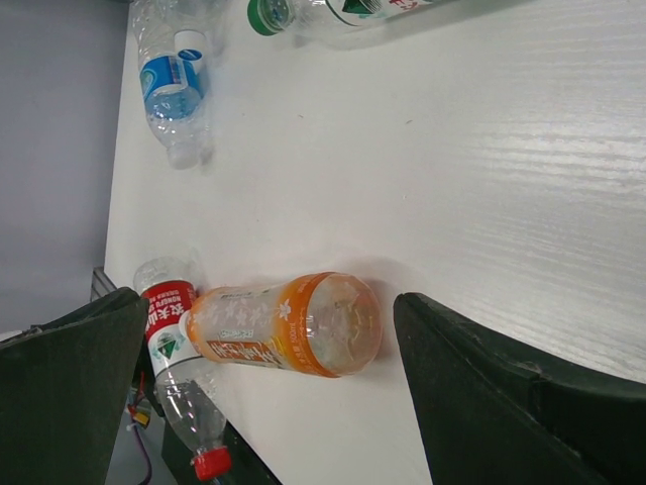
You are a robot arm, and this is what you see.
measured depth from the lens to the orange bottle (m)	0.253
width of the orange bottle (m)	0.052
